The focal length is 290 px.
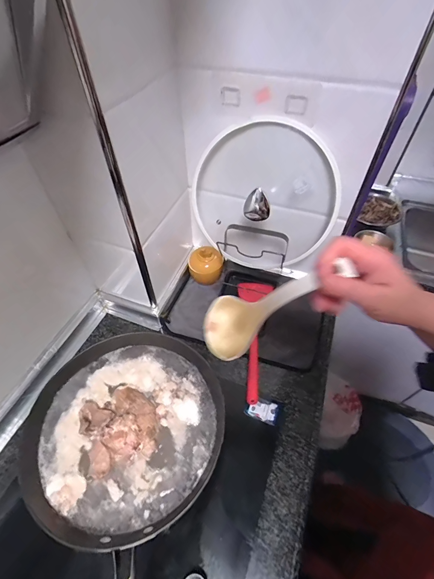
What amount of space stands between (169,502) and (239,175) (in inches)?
26.69

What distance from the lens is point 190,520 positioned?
0.483 m

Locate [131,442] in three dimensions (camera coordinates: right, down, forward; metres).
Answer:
(-0.134, 0.239, 0.451)

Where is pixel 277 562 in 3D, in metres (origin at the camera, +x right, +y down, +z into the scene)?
(0.097, 0.433, 0.460)

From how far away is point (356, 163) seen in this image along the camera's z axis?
54.5 cm

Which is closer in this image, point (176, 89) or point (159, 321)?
point (176, 89)

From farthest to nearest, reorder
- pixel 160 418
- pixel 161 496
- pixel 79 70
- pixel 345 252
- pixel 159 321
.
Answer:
pixel 159 321
pixel 160 418
pixel 161 496
pixel 79 70
pixel 345 252

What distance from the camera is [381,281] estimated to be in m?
0.274

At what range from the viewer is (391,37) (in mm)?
436

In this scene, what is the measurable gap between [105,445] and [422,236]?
4.261 ft

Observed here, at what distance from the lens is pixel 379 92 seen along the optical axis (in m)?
0.445

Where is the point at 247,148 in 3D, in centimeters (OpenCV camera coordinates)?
(7.0, -32.2, 66.3)

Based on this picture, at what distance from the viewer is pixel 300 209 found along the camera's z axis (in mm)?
647

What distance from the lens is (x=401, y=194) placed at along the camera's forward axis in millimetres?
1146

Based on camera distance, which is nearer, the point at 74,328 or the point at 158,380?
the point at 158,380

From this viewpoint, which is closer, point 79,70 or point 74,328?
point 79,70

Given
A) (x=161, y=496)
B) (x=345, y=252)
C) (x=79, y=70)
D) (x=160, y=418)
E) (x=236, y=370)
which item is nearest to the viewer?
(x=345, y=252)

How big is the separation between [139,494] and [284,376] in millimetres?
369

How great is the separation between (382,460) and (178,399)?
1.364 m

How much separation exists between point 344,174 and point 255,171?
20.7 centimetres

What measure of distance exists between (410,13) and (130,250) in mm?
549

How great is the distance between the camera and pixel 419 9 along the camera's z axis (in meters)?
0.374

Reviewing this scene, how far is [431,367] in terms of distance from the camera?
319mm
